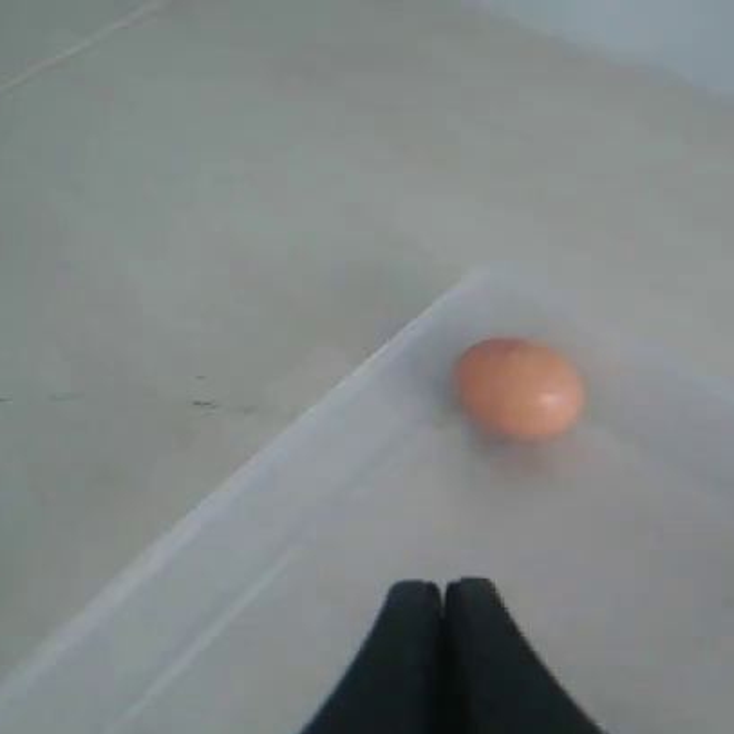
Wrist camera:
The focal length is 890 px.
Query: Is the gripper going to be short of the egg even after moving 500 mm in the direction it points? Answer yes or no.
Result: No.
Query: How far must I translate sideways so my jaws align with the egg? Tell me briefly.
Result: Roughly 38 mm right.
